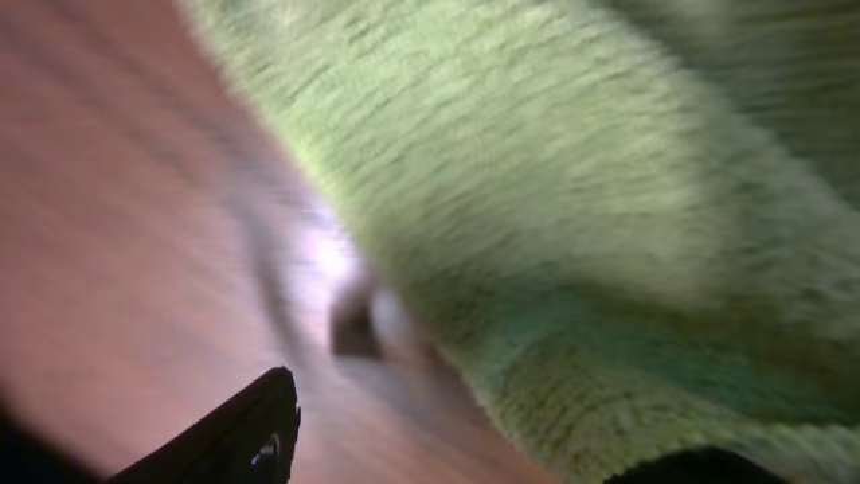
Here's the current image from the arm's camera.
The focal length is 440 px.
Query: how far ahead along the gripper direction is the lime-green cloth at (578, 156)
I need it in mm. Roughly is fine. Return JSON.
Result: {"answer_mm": 17}
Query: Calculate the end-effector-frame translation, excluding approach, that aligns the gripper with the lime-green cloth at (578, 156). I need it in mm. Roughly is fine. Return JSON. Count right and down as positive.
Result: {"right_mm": 31, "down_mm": -50}
